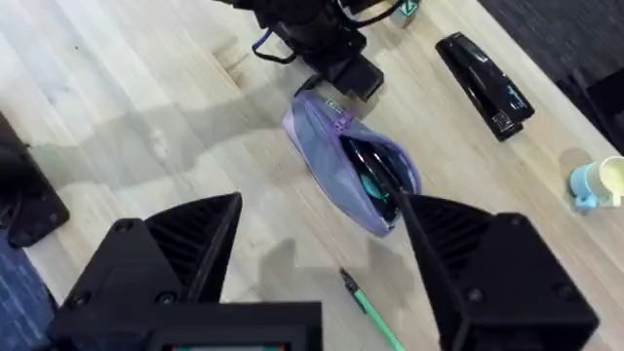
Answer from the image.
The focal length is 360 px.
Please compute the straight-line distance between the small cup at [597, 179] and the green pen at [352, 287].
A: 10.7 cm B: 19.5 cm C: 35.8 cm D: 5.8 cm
C
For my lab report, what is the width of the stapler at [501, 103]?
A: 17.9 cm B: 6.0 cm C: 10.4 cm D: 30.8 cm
B
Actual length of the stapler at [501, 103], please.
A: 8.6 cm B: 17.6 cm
B
